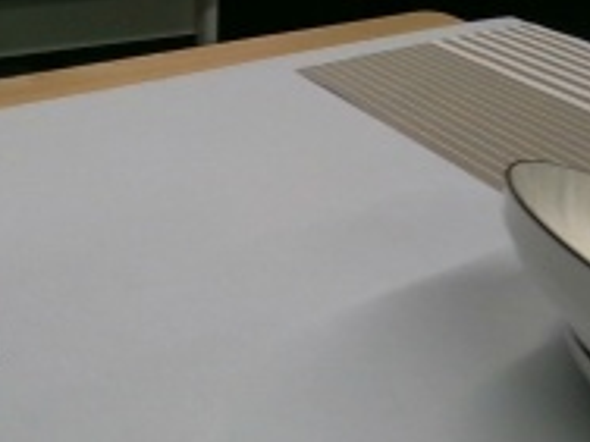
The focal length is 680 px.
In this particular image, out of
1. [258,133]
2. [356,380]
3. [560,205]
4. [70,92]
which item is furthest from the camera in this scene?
[70,92]

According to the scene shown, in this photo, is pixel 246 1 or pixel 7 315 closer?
pixel 7 315

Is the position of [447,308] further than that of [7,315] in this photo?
Yes

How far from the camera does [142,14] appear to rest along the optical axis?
1782 mm

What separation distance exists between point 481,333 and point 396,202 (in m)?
0.105

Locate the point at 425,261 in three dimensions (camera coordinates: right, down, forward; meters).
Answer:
(0.063, 0.020, 0.340)

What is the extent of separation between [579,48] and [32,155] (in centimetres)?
49.0

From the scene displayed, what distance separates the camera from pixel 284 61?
55.2 cm

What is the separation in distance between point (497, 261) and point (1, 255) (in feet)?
0.788

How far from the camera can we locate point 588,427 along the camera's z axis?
26.1cm

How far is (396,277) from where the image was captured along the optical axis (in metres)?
0.326

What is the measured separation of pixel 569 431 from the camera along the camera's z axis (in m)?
0.258

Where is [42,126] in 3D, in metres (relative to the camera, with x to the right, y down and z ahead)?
(-0.161, -0.060, 0.422)

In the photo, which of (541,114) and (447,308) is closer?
(447,308)

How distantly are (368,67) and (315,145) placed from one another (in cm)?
14.6

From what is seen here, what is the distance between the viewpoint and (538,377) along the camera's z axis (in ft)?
0.920

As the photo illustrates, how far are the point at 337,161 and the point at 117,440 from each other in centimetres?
23.1

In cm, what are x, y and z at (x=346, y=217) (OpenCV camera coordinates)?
(2.7, -0.2, 36.5)

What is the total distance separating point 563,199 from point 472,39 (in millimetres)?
360

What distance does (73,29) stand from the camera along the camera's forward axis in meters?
1.703

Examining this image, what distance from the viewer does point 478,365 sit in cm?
28.3

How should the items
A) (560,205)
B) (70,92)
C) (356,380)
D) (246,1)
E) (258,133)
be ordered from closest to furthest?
(356,380) → (560,205) → (258,133) → (70,92) → (246,1)

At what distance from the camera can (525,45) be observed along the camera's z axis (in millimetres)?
624
